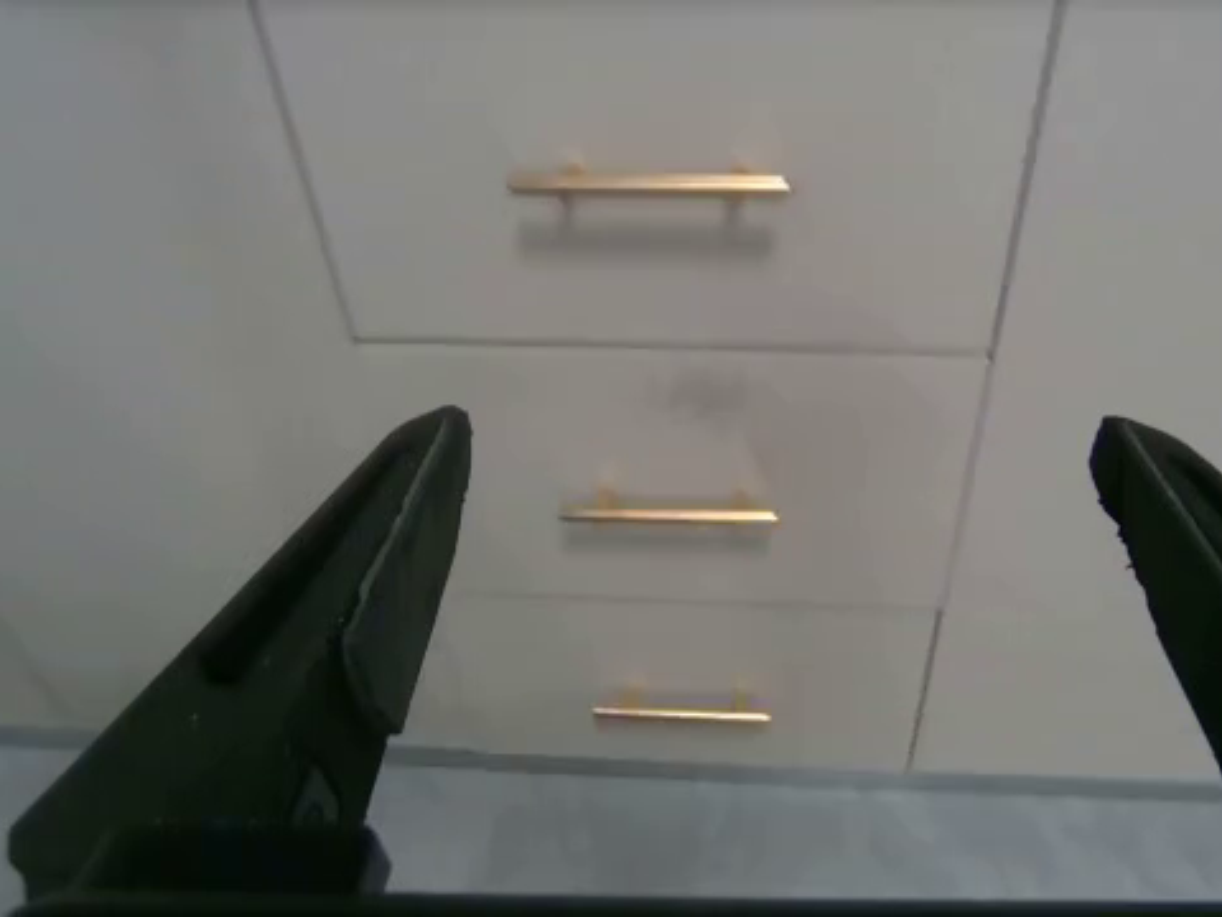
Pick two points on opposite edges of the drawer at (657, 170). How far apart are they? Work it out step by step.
True span ≈ 35.9 cm
Edge pixels: (308, 164), (1016, 177)
Apparent span = √((1016 - 308)² + (177 - 164)²) = 708 px
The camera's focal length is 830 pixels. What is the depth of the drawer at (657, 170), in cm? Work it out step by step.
Distance = focal length × true span / apparent span = 830 × 35.9 / 708 = 42.1 cm
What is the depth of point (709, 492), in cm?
55.2
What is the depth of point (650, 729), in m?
0.723
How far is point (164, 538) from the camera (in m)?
0.607
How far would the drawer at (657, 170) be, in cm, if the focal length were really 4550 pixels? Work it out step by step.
Distance = focal length × true span / apparent span = 4550 × 35.9 / 708 = 230.7 cm
